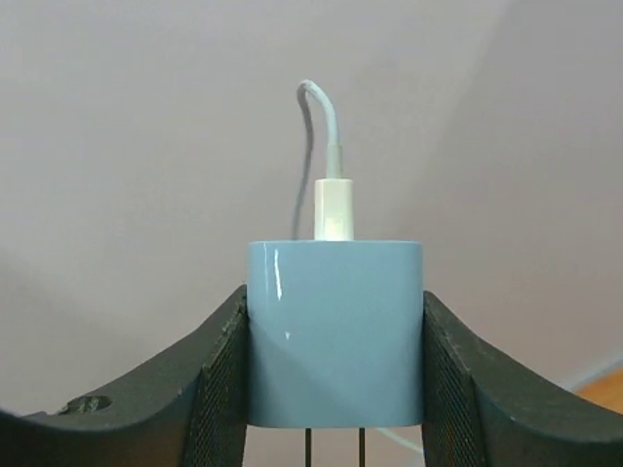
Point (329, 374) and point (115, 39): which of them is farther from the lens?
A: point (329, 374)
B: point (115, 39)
B
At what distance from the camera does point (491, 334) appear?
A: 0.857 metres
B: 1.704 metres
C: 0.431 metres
A
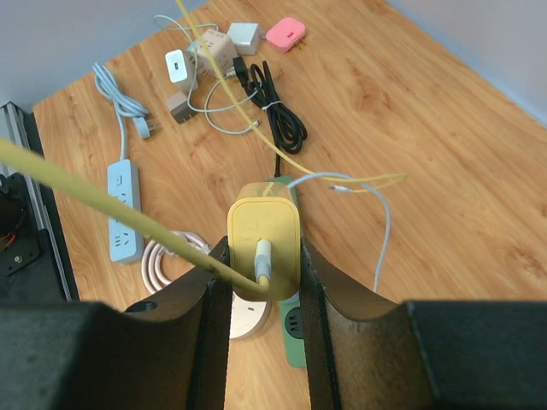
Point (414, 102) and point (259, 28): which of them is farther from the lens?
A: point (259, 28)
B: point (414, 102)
A
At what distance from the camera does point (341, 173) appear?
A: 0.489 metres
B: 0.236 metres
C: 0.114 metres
A
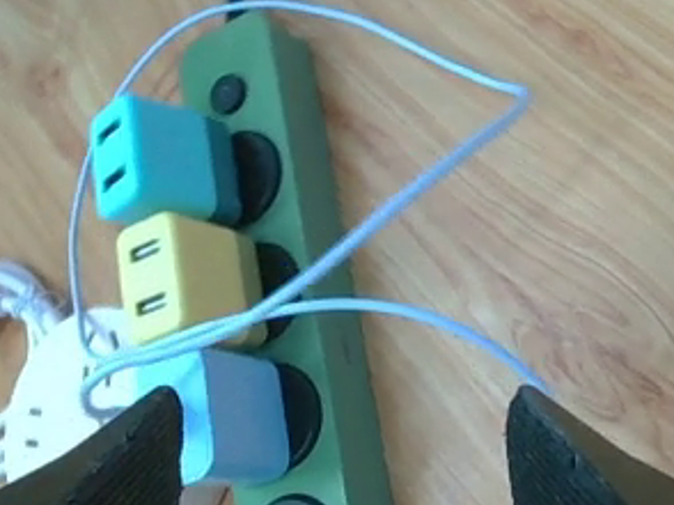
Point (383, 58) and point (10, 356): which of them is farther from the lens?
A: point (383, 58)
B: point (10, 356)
B
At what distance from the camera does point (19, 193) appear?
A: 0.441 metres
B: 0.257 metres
A
